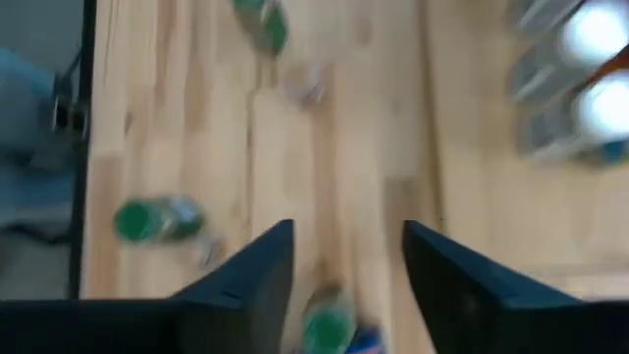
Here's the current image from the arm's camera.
Query: If something struck the green cap at column 136, row 219 on its right as seen in the photo, would the green cap at column 136, row 219 move toward the edge or the middle of the frame?
Result: The edge.
Query: Suppose the picture were reflected as in a mirror. Where would the green-capped spice jar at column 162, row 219 sit relative to the gripper, right or left?
Result: Right.
Query: Which side of the green-capped spice jar do I nudge, right or left, so it ends up farther from the middle of the image?
Result: Right.
